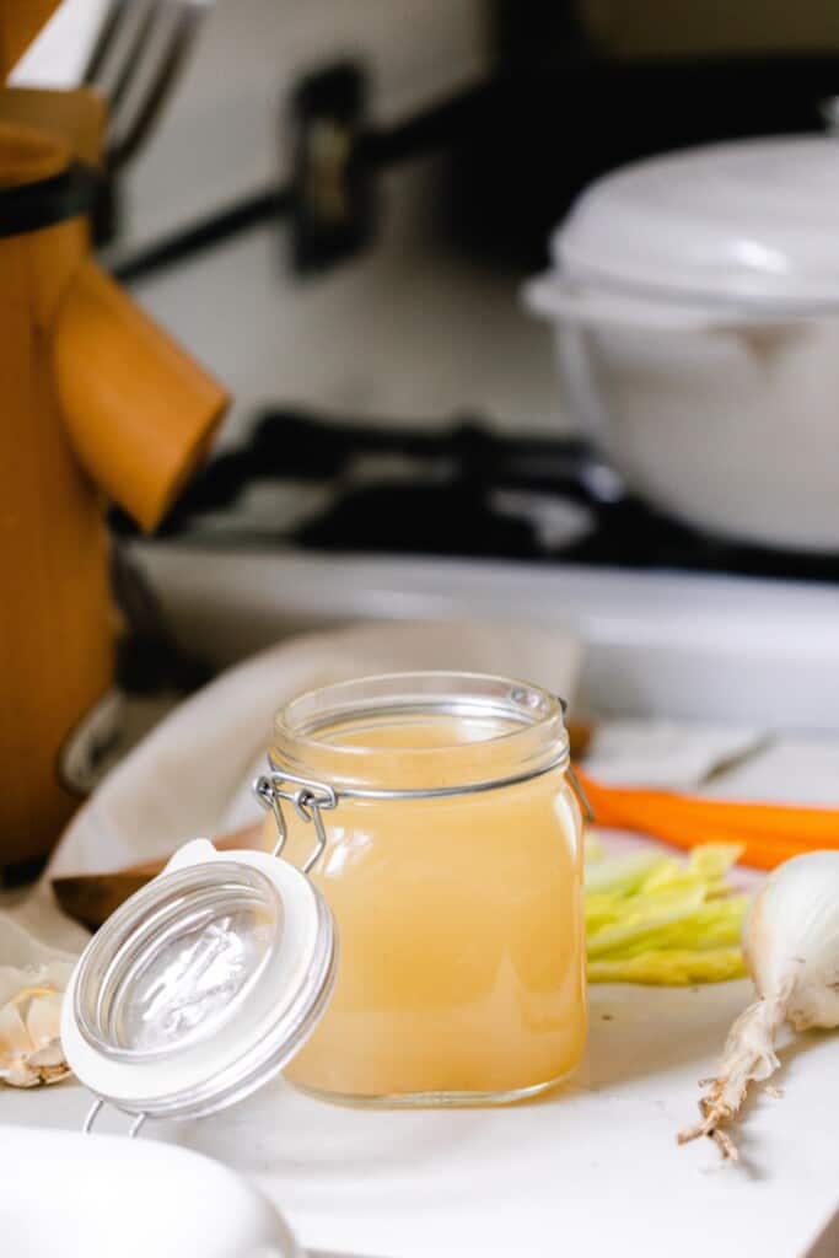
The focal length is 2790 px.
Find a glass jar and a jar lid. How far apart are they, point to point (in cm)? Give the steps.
Glass jar: pixel (439, 885), depth: about 78.9 cm
Jar lid: pixel (200, 985), depth: about 78.6 cm
Difference across the image: about 7.3 cm
Depth difference = 78.9 - 78.6 = 0.3 cm
Distance = sqrt(difference across the image^2 + depth difference^2) = sqrt(7.3^2 + 0.3^2) = 7.3 cm
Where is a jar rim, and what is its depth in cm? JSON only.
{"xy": [419, 702], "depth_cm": 87.1}
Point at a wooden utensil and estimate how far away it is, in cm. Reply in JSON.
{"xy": [127, 881], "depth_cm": 91.5}
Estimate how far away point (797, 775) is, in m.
1.08
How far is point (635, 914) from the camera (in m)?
0.92
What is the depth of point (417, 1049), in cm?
79.7
